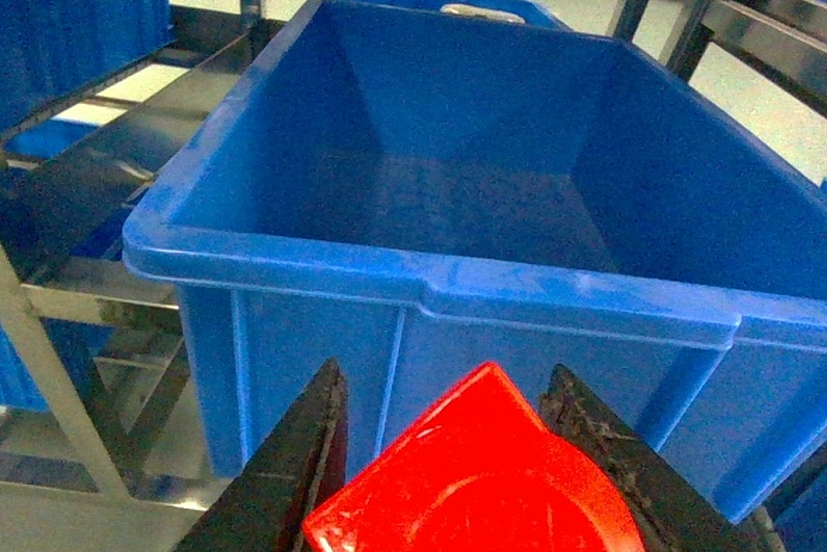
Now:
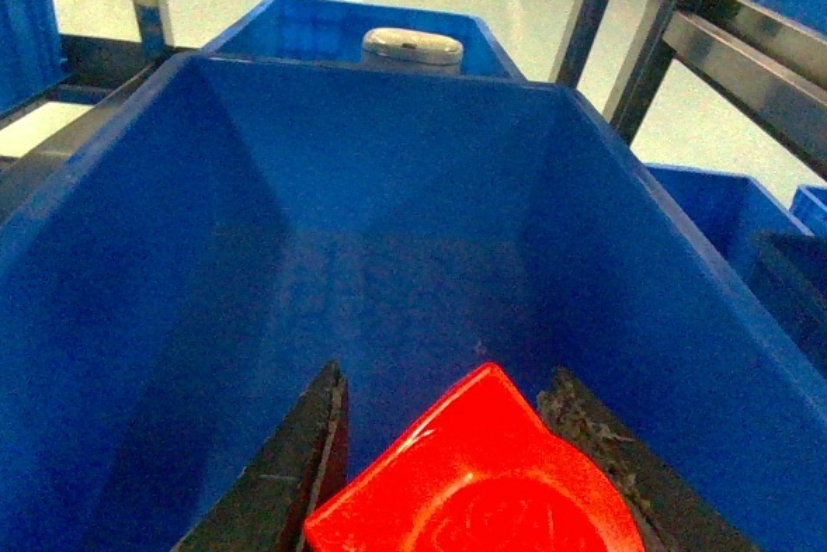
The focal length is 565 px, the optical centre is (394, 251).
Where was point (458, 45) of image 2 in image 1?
[520, 19]
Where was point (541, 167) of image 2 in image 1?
[597, 108]
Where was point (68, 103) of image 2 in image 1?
[168, 65]
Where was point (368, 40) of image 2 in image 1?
[444, 10]
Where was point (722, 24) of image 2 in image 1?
[758, 7]
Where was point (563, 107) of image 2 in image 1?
[622, 56]
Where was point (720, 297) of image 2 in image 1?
[748, 149]
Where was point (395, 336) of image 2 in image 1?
[476, 230]
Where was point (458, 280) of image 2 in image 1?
[524, 198]
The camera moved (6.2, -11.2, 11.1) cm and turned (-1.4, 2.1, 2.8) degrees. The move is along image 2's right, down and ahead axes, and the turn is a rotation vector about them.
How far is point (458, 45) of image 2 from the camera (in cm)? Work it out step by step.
Same point in image 1: (520, 19)
Lens distortion: small
Corrected for the turn = (520, 19) rotated by (1.4, -2.1, -2.8) degrees = (488, -1)
Disparity in y = -1 - 45 = -46 px
Pixels from centre = -1 - 251 = -252 px
Depth = (focal length × move down - pixels from centre × move ahead) / disparity = (565 × (-11.2) - (-252) × 11.1) / (-46) = (-6328 - (-2797.2)) / (-46) = -3530.8 / (-46) = 76.8 cm
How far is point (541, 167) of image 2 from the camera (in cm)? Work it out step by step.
Same point in image 1: (597, 108)
Lens distortion: small
Corrected for the turn = (597, 108) rotated by (1.4, -2.1, -2.8) degrees = (568, 86)
Disparity in y = 86 - 167 = -81 px
Pixels from centre = 86 - 251 = -165 px
Depth = (focal length × move down - pixels from centre × move ahead) / disparity = (565 × (-11.2) - (-165) × 11.1) / (-81) = (-6328 - (-1831.5)) / (-81) = -4496.5 / (-81) = 55.5 cm
